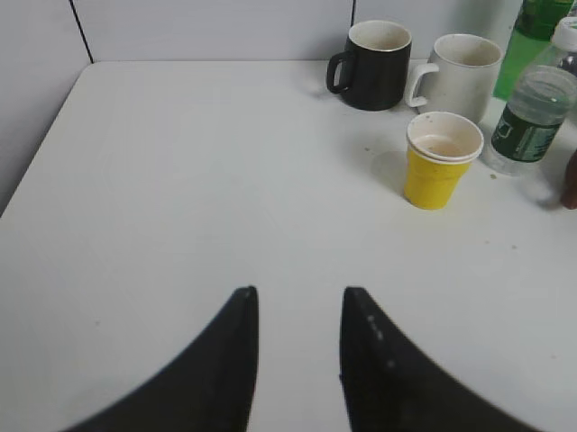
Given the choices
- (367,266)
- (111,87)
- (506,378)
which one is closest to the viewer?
(506,378)

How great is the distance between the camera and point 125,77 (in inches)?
25.38

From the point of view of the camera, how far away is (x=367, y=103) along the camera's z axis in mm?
591

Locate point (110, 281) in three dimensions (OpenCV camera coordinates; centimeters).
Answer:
(-16.1, 7.3, 40.4)

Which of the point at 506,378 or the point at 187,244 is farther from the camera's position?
the point at 187,244

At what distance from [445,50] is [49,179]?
1.645ft

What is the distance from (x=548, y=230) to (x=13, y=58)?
2.068ft

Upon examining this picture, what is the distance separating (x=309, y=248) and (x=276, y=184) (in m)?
0.098

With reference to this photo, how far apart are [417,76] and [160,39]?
14.72 inches

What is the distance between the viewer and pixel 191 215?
0.460 meters

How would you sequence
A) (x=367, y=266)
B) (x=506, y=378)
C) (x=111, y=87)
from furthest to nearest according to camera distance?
(x=111, y=87) → (x=367, y=266) → (x=506, y=378)

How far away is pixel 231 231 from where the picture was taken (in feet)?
1.462

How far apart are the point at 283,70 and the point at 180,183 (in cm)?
27.1

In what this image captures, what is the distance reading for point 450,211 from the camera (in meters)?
0.472

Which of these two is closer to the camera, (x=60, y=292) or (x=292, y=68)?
(x=60, y=292)

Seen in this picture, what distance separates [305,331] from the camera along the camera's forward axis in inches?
14.62

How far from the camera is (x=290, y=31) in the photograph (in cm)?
65.9

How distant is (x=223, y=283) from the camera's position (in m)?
0.404

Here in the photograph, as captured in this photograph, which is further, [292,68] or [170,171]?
[292,68]

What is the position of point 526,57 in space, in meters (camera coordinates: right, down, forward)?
(0.302, -0.182, 0.567)

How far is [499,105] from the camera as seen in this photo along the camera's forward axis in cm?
60.9

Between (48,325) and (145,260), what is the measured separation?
0.093 meters

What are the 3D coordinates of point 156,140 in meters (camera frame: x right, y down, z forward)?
(-0.162, -0.074, 0.545)
